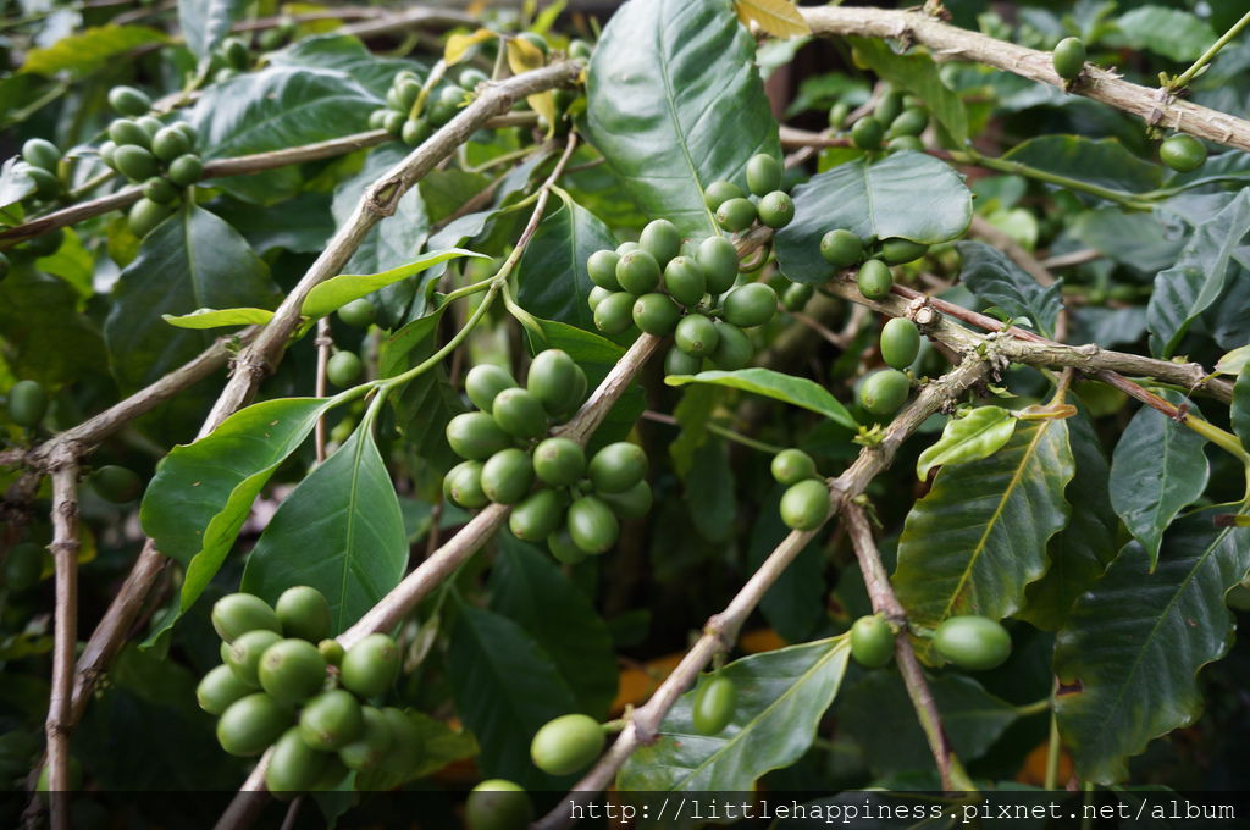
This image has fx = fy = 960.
Question: Is the glossy green leaf at (x=751, y=726) farther from the camera than the cluster of green coffee berries at (x=305, y=692)? Write 1 for yes and 0 for no.
Answer: 1

Question: Give an estimate of the distance between the single oval green berry at (x=567, y=743) and the cluster of green coffee berries at (x=305, y=692). A rough figure will do.
Answer: 5 centimetres

Question: In terms of distance from the camera, does the single oval green berry at (x=567, y=743) exceed the point at (x=335, y=510)? Write 1 for yes and 0 for no.
Answer: 0

Question: Which object, the point at (x=1043, y=474) or the green coffee cherry at (x=973, y=642), has more distance to the camera?
Answer: the point at (x=1043, y=474)

